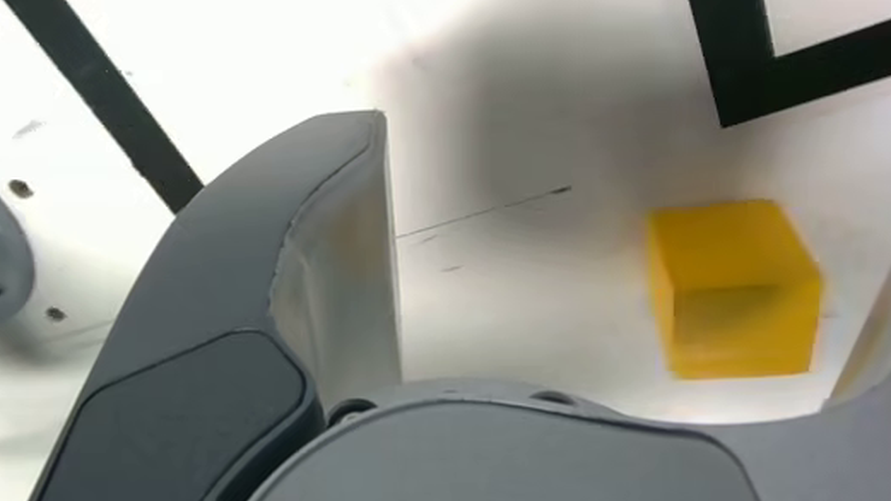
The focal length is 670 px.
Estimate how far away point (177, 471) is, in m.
0.06
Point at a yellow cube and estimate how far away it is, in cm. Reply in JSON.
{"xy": [736, 282], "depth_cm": 19.1}
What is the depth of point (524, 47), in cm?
19.9
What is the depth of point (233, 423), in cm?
6.6
